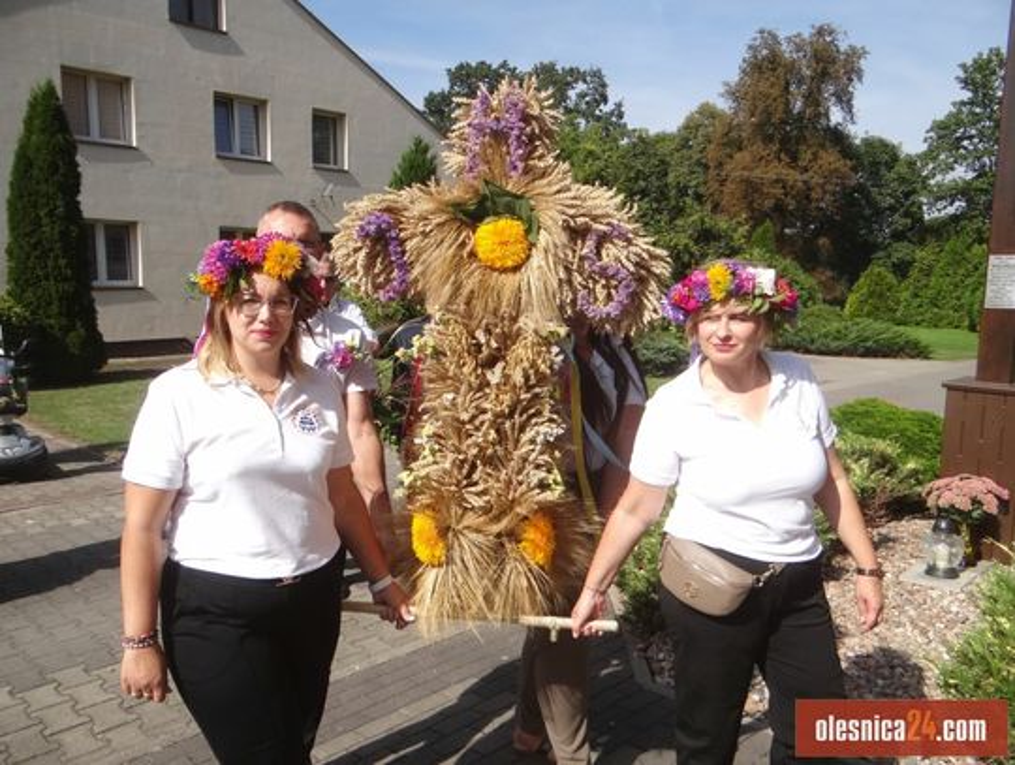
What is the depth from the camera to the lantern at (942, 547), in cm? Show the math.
Edges: (945, 515), (944, 579)
Physical size across the line of sight ≈ 37.8 cm
Size in pixels = √((945 − 944)² + (579 − 515)²) = 64 px
Focal length ≈ 800 px
Depth = focal length × physical size / size in pixels = 800 × 37.8 / 64 = 472.5 cm
